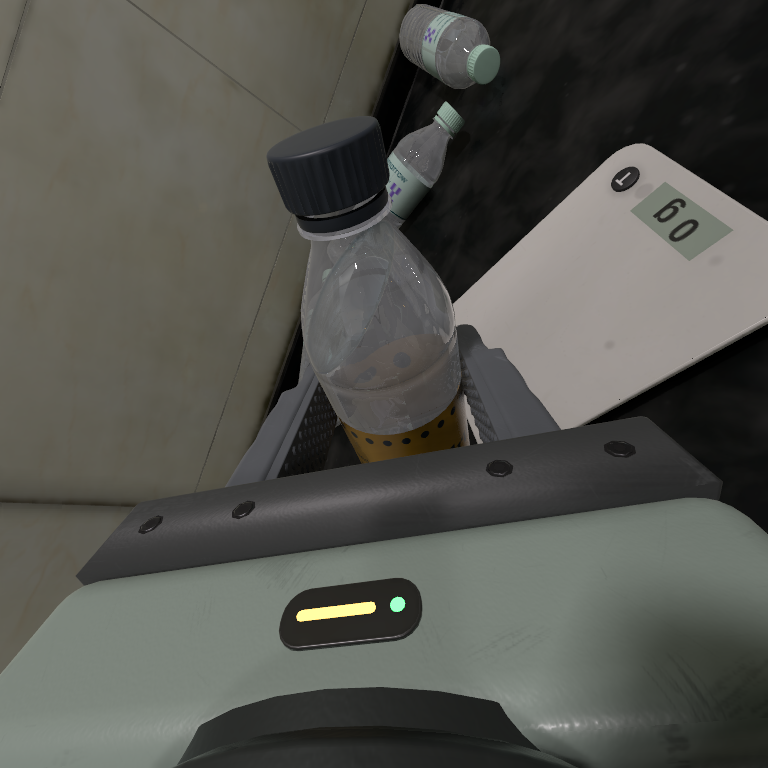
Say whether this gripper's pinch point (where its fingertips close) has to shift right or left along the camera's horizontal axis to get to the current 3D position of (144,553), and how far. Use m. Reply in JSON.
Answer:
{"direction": "left", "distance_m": 0.050}

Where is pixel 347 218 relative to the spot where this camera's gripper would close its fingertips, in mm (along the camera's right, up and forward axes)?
(-15, 34, -85)

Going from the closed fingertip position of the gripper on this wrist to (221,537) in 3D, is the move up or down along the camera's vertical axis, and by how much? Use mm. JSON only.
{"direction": "down", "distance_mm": 39}

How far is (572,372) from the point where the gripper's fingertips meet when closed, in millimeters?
150

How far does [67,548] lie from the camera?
15.94 inches

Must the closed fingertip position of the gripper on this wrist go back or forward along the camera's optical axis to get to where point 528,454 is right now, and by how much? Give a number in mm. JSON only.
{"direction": "back", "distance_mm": 117}

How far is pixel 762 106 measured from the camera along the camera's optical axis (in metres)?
0.231

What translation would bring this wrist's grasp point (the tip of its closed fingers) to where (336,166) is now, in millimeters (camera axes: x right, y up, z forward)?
(-17, 43, -94)

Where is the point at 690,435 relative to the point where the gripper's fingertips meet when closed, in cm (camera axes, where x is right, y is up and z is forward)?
(17.7, -4.2, 3.3)

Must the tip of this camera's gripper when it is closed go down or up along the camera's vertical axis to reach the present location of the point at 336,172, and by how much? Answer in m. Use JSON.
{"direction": "up", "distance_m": 0.042}

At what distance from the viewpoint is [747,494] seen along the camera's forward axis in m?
0.194

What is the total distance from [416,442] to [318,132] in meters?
0.109

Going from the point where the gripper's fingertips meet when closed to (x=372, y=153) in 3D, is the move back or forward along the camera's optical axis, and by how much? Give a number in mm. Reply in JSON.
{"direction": "back", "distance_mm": 91}

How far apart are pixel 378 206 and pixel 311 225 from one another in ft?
0.064

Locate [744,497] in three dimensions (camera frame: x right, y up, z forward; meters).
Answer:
(0.191, -0.060, 0.195)

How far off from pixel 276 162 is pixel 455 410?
0.107 metres

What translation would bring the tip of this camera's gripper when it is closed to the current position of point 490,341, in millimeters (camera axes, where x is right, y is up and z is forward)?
(88, 26, 138)

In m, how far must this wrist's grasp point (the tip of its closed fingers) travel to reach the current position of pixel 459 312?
0.197

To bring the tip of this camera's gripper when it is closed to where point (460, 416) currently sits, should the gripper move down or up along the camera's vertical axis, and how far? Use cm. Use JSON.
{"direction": "down", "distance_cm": 2.5}

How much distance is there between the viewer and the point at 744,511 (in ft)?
0.635
